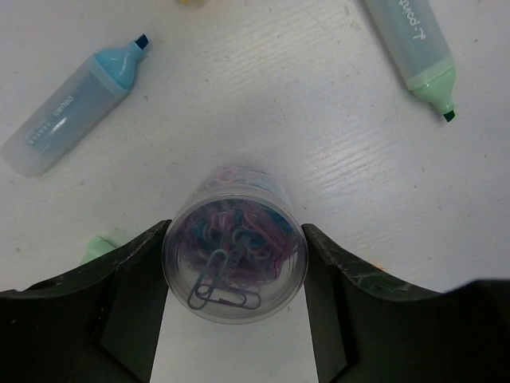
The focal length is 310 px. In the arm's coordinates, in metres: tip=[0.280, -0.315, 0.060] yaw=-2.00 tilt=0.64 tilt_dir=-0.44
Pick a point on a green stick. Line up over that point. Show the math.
Green stick: at (414, 52)
Where the gripper would land: (237, 229)
Error right in the picture ≈ 0.086 m
Error up in the picture ≈ 0.082 m
Picture right, in the arm's axes = (cos(yaw), sin(yaw)) = (cos(-2.00), sin(-2.00)) = (-0.416, -0.909)
Picture up, in the arm's axes = (-sin(yaw), cos(yaw)) = (0.909, -0.416)
Move = error right * picture right + error up * picture up = 0.086 * (-0.416, -0.909) + 0.082 * (0.909, -0.416) = (0.039, -0.112) m
Target = tip + move = (0.280, -0.315) + (0.039, -0.112) = (0.319, -0.427) m
Length of the move = sqrt(0.039^2 + (-0.112)^2) = 0.119 m
Lined up before moving (within 0.02 m)? 0.119 >= 0.02, so no
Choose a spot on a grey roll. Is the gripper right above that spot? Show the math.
Grey roll: at (233, 267)
Where the gripper would land: (237, 229)
Error right in the picture ≈ -0.002 m
Error up in the picture ≈ -0.013 m
Picture right, in the arm's axes = (cos(yaw), sin(yaw)) = (cos(-2.00), sin(-2.00)) = (-0.416, -0.909)
Picture up, in the arm's axes = (-sin(yaw), cos(yaw)) = (0.909, -0.416)
Move = error right * picture right + error up * picture up = -0.002 * (-0.416, -0.909) + (-0.013) * (0.909, -0.416) = (-0.011, 0.007) m
Target = tip + move = (0.280, -0.315) + (-0.011, 0.007) = (0.269, -0.308) m
Length of the move = sqrt((-0.011)^2 + 0.007^2) = 0.013 m
Lined up (within 0.02 m)? 0.013 < 0.02, so yes
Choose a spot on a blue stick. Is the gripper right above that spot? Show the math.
Blue stick: at (72, 112)
Where the gripper would land: (237, 229)
Error right in the picture ≈ -0.086 m
Error up in the picture ≈ 0.054 m
Picture right, in the arm's axes = (cos(yaw), sin(yaw)) = (cos(-2.00), sin(-2.00)) = (-0.416, -0.909)
Picture up, in the arm's axes = (-sin(yaw), cos(yaw)) = (0.909, -0.416)
Move = error right * picture right + error up * picture up = -0.086 * (-0.416, -0.909) + 0.054 * (0.909, -0.416) = (0.085, 0.056) m
Target = tip + move = (0.280, -0.315) + (0.085, 0.056) = (0.365, -0.259) m
Length of the move = sqrt(0.085^2 + 0.056^2) = 0.102 m
Lined up (within 0.02 m)? 0.102 >= 0.02, so no
